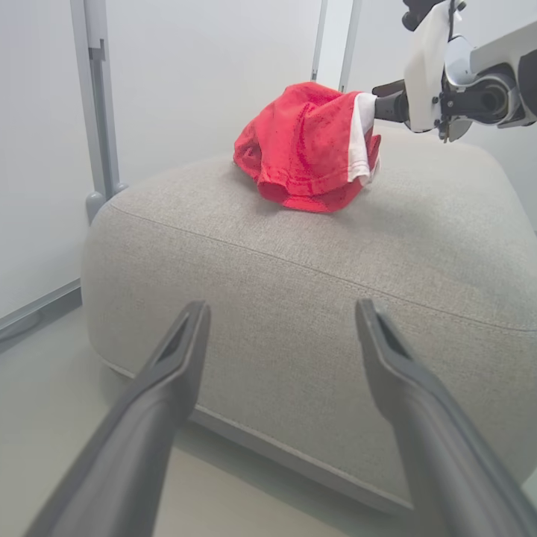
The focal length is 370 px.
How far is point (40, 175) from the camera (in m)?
0.607
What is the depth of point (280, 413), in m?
0.381
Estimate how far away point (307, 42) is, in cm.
139.5
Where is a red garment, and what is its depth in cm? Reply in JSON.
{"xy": [293, 142], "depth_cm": 40.6}
